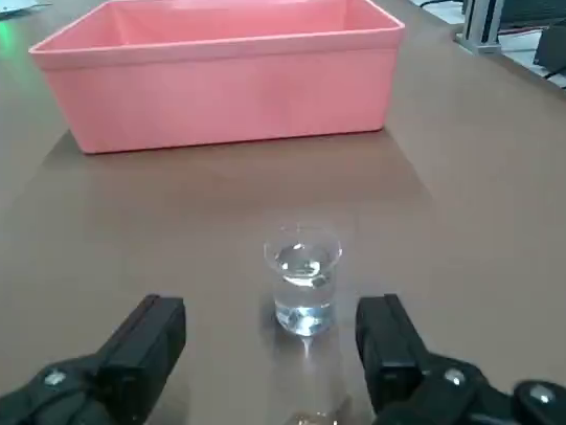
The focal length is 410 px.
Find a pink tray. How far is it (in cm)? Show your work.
Position in the image: (222, 80)
Edges: (47, 81), (397, 53)
Size in pixels = √((397 − 47)² + (81 − 53)²) = 351 px
Physical size ≈ 30.1 cm
Distance = focal length × physical size / size in pixels = 410 × 30.1 / 351 = 35.2 cm
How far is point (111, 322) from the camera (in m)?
0.227
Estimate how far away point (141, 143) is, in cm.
38.6
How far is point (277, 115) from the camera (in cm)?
38.2
